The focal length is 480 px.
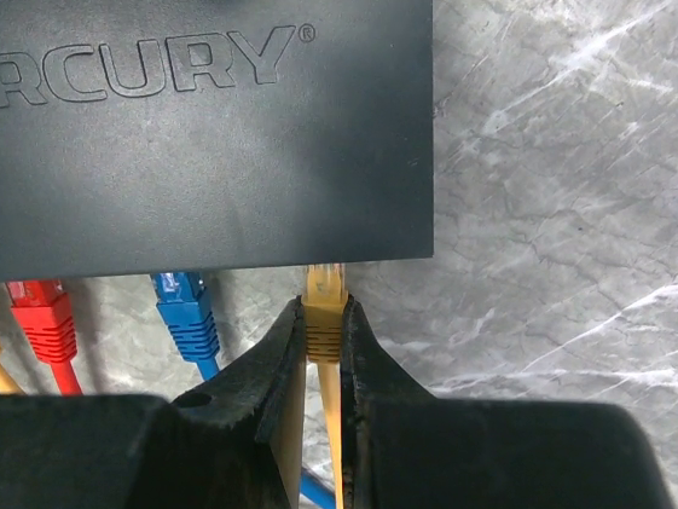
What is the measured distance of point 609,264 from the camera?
144 millimetres

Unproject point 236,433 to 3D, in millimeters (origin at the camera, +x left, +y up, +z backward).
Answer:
(9, -17, -44)

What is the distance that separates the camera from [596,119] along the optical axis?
0.127m

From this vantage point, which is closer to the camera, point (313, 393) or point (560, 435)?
point (560, 435)

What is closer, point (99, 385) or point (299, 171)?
point (299, 171)

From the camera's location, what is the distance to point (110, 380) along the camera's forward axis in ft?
0.565

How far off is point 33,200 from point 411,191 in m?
0.093

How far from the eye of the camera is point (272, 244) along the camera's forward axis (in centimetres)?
11.9

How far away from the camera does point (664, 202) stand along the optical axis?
13.5cm

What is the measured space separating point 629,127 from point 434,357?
0.090 meters

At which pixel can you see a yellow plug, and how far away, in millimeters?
[325, 316], 130 millimeters

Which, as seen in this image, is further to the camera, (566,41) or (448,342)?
(448,342)

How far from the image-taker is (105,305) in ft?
0.521

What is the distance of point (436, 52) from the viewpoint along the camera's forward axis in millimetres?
122

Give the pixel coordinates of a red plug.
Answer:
[46,322]

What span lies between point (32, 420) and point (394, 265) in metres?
0.121

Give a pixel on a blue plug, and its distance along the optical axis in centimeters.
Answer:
[185,310], 14.1 centimeters

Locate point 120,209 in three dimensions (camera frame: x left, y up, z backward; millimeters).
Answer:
(54, 11, -117)

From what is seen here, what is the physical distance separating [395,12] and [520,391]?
0.129 m

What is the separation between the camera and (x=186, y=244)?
4.70 inches
